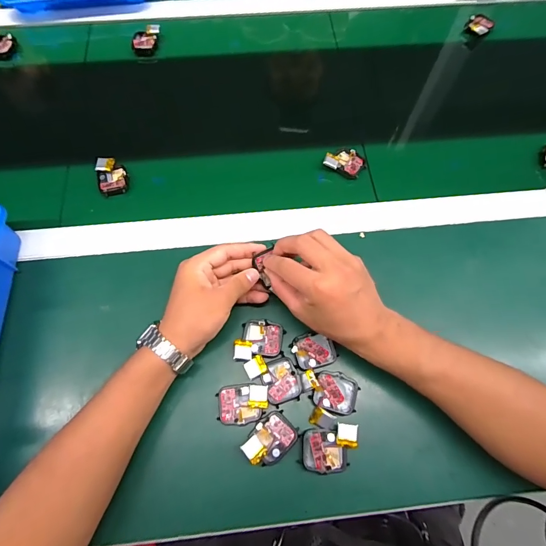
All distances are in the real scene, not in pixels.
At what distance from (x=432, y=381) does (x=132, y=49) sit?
2.065ft

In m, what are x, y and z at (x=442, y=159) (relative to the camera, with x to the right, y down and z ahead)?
(0.323, -0.216, 0.668)

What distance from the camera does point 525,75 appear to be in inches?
27.66

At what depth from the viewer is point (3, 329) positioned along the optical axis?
1.262ft

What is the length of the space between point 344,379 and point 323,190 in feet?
0.817

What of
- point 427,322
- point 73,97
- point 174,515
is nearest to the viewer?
point 174,515

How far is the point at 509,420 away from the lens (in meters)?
0.300

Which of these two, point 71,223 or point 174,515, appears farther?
point 71,223

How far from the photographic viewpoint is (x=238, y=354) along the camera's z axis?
0.368 m

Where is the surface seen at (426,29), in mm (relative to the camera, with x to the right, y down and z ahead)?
(306, -486, 701)

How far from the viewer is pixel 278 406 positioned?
0.362 meters

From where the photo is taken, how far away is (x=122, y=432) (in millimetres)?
306

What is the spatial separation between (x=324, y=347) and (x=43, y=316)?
316 millimetres

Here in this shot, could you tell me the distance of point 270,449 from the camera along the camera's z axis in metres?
0.342

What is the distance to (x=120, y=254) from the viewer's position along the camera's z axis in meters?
0.414

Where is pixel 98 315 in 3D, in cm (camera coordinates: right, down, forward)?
(-19.7, 4.8, 39.7)

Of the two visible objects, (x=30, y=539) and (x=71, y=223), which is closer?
(x=30, y=539)

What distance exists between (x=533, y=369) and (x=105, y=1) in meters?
0.812

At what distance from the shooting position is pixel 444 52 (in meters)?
0.719

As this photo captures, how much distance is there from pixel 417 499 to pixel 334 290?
0.222 m

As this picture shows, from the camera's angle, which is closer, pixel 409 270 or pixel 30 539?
pixel 30 539

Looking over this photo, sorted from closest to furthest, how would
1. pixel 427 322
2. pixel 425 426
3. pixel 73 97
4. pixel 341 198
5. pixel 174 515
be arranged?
pixel 174 515 → pixel 425 426 → pixel 427 322 → pixel 341 198 → pixel 73 97

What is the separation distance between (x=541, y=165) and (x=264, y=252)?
421mm
